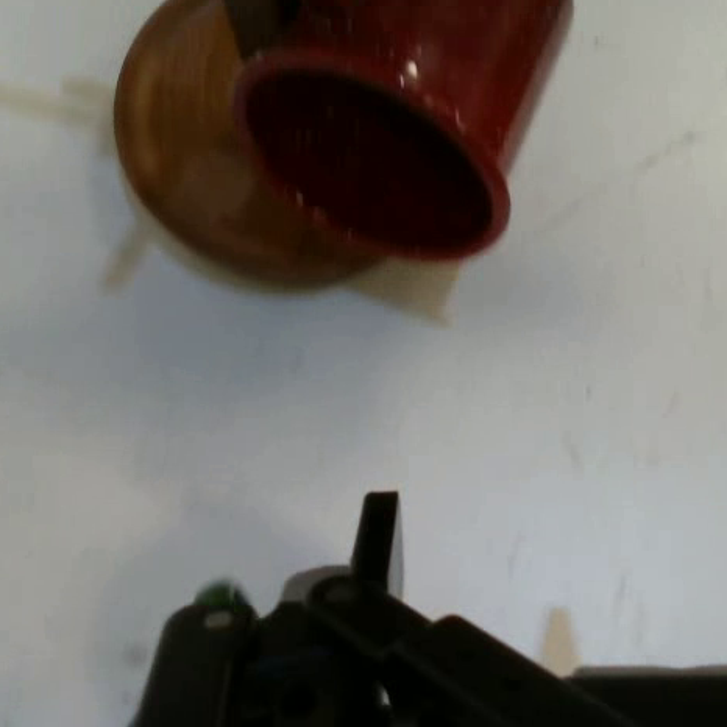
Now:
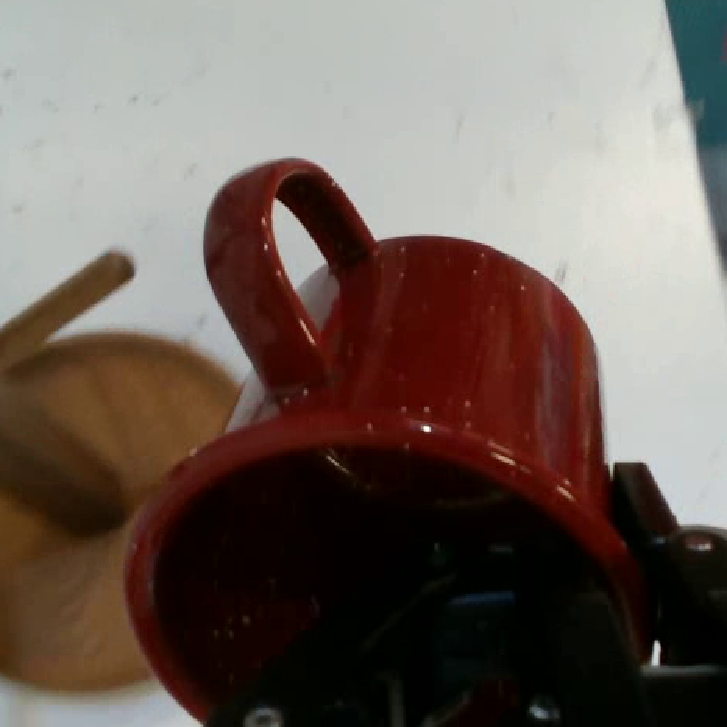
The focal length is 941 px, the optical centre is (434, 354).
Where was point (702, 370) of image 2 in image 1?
out of view
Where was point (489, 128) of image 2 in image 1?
out of view
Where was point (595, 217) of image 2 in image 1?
out of view
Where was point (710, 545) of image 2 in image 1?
on the gripper
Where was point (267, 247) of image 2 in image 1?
out of view
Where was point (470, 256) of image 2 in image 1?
out of view
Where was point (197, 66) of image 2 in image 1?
out of view
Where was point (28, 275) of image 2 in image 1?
out of view
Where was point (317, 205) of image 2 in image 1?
out of view
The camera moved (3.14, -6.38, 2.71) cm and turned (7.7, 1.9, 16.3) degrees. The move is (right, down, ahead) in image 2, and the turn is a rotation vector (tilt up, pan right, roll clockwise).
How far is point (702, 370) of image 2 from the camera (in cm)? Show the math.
Match in image 1: out of view, so can't triangulate
Depth ≈ 39.7 cm
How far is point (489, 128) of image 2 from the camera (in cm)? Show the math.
Match in image 1: out of view, so can't triangulate
Depth ≈ 45.9 cm
